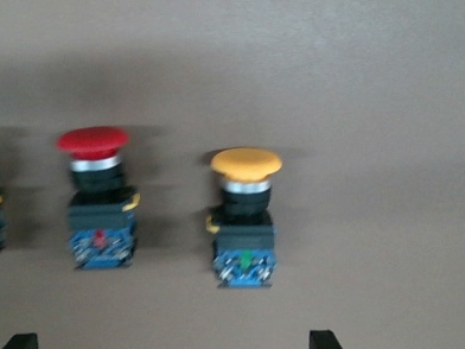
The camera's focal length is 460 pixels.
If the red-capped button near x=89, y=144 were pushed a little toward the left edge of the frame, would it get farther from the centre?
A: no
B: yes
B
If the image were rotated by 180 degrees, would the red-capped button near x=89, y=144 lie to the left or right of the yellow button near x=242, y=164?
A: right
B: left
A
